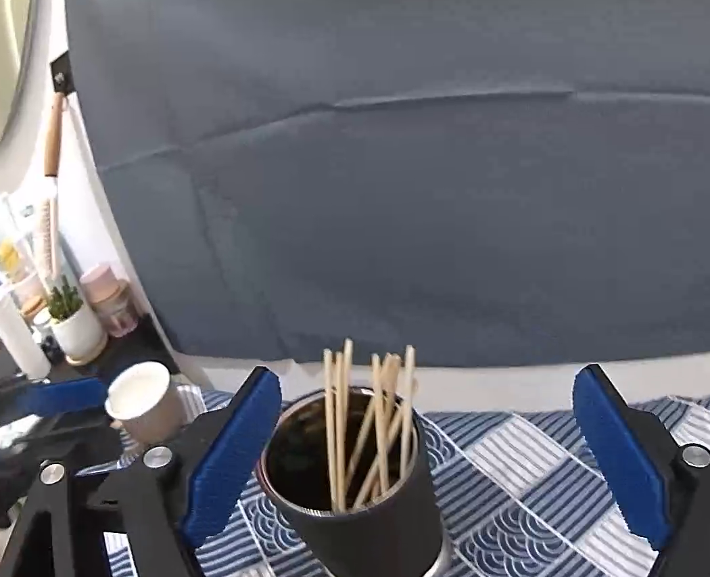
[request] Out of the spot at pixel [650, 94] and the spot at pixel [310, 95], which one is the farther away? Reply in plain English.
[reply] The spot at pixel [310, 95], by depth.
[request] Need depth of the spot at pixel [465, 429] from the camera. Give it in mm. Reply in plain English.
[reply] 415 millimetres from the camera.
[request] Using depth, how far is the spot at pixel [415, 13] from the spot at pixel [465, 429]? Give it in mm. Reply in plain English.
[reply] Looks like 405 millimetres.
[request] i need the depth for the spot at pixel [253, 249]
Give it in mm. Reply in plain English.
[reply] That's 473 millimetres.
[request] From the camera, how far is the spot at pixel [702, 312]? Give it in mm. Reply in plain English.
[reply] About 346 millimetres.
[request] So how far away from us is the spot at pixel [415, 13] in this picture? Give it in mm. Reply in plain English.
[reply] The depth is 287 millimetres.
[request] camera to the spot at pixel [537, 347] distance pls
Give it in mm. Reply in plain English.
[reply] 436 millimetres or so.
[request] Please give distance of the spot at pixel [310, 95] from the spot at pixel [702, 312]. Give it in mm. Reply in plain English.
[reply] approx 478 millimetres
